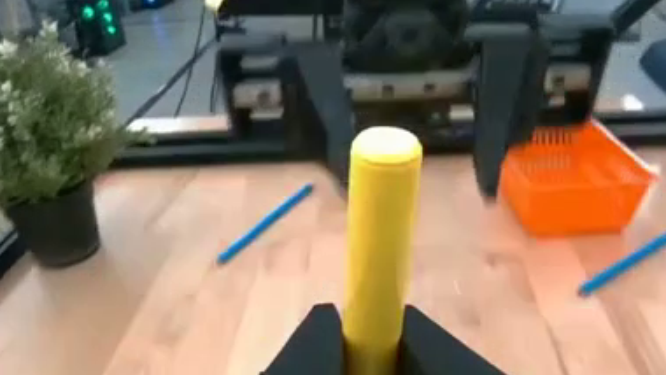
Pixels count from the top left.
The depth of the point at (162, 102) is 332.5 cm.
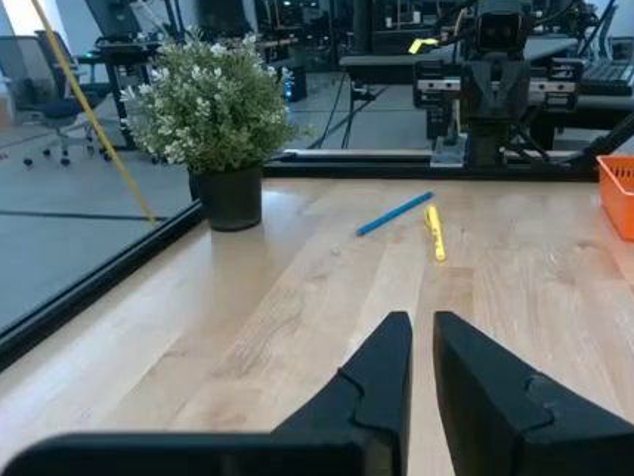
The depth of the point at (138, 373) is 36.8 cm.
